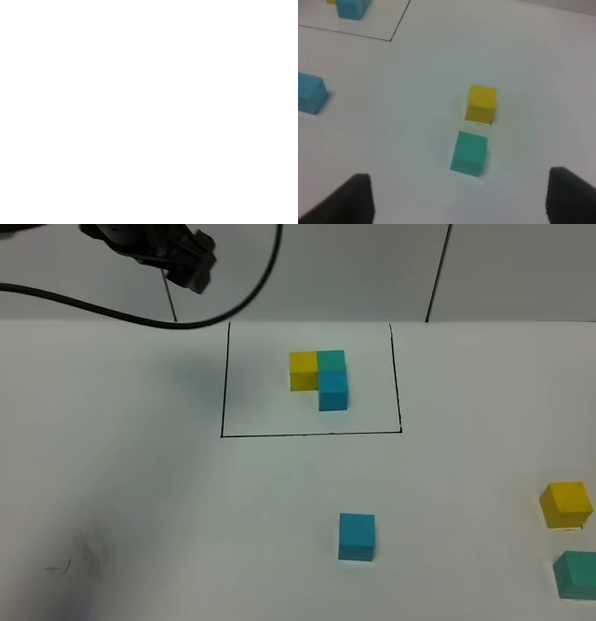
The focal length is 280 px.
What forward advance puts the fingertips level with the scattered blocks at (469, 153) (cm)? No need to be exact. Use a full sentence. The scattered blocks at (469, 153) lies ahead of the gripper tips, along the gripper axis, by 21 cm.
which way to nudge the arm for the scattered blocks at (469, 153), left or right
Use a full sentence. Measured against the claw, the scattered blocks at (469, 153) lies right.
